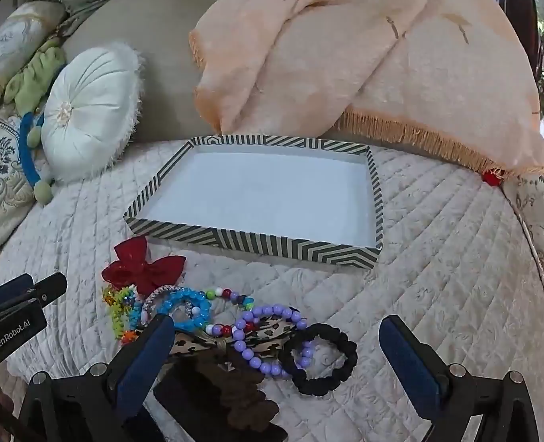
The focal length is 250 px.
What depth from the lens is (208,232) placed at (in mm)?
268

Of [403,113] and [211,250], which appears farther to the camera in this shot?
[403,113]

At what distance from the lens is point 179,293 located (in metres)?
0.231

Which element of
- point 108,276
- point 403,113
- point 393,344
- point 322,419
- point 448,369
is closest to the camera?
point 448,369

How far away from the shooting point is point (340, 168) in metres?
0.393

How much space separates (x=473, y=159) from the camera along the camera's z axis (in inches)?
15.66

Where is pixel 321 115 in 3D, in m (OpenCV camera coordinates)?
(0.091, -0.201, 0.428)

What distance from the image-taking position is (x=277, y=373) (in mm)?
168

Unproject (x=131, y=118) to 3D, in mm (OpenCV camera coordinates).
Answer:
(-311, -239, 451)

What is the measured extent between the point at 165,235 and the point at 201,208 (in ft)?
0.224

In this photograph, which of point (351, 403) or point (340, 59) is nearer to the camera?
point (351, 403)

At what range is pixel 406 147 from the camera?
43.8cm

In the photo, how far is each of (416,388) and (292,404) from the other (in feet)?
0.450

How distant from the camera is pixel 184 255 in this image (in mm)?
286

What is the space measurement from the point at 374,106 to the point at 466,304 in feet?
1.174

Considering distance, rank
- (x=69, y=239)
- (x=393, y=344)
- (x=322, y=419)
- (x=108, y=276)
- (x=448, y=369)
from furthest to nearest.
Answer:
(x=69, y=239)
(x=108, y=276)
(x=322, y=419)
(x=393, y=344)
(x=448, y=369)

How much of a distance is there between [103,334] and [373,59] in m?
0.564

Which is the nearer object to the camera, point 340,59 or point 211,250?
point 211,250

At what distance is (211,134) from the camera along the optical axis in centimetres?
56.5

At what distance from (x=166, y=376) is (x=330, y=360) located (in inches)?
5.58

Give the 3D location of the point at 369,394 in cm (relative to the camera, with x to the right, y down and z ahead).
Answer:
(8.4, 14.4, 15.7)

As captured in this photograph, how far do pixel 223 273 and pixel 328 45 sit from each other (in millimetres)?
429

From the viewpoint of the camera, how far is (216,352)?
171 mm
